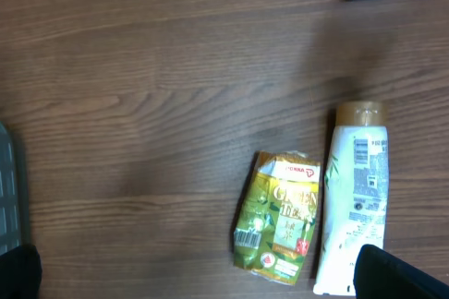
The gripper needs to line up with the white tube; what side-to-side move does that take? 0.167 m right
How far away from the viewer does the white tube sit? Around 0.305 m
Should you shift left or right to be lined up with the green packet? Right
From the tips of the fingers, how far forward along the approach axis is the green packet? Around 0.175 m
